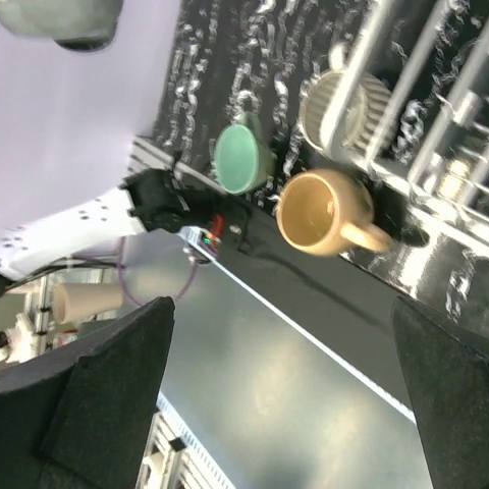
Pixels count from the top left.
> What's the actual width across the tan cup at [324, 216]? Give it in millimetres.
Close to 110 mm.
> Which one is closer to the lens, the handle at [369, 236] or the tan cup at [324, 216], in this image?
The handle is closer to the camera.
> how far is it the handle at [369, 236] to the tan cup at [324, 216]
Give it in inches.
Around 3.8 in.
